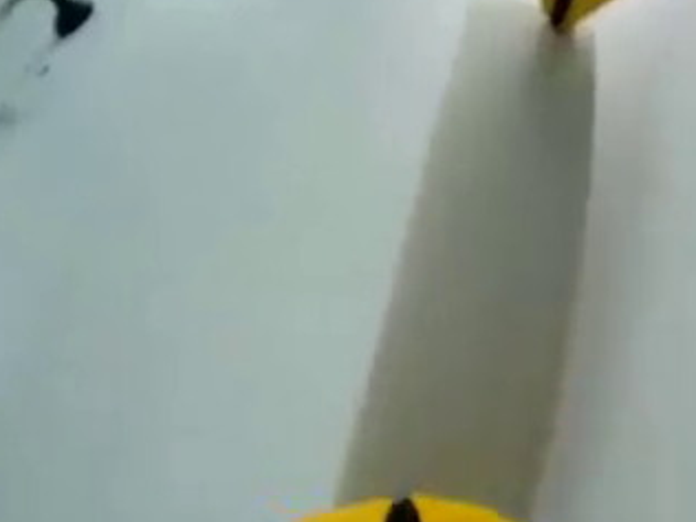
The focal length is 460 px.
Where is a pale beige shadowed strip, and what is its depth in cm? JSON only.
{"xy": [472, 346], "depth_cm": 15.1}
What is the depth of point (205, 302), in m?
0.168
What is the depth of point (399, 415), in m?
0.151
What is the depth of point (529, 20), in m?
0.194
